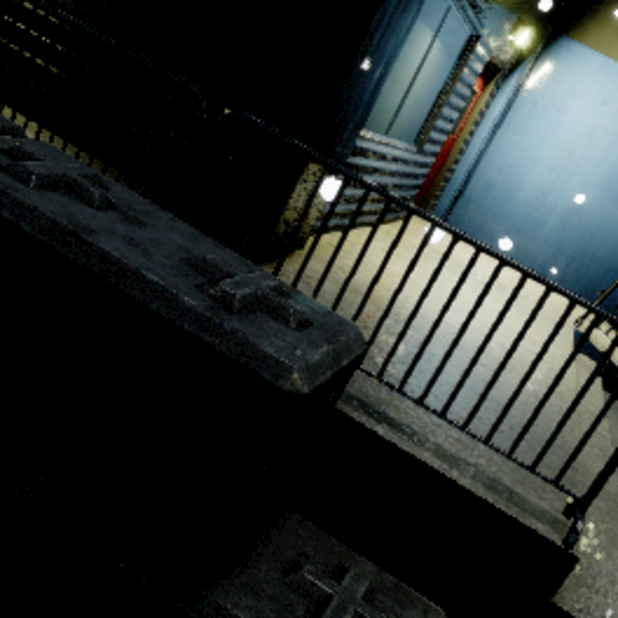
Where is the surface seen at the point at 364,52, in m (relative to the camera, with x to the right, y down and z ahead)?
(0.38, -1.68, 4.98)

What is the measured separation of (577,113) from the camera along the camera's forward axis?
12264mm

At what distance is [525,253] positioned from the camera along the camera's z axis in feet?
42.1

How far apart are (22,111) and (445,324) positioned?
377 cm

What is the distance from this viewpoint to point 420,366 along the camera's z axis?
4.85 metres

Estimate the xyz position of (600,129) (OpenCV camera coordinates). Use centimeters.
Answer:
(480, -293, 1218)

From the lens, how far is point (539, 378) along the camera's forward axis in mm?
6067

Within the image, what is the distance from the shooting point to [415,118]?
8694 mm

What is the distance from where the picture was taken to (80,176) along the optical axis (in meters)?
3.35

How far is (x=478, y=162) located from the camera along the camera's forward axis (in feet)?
42.3

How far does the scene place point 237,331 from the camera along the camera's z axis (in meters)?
2.70

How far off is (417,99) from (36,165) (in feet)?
19.4

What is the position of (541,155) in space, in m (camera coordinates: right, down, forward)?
(3.95, -2.57, 12.53)

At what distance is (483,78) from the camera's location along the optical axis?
1098cm
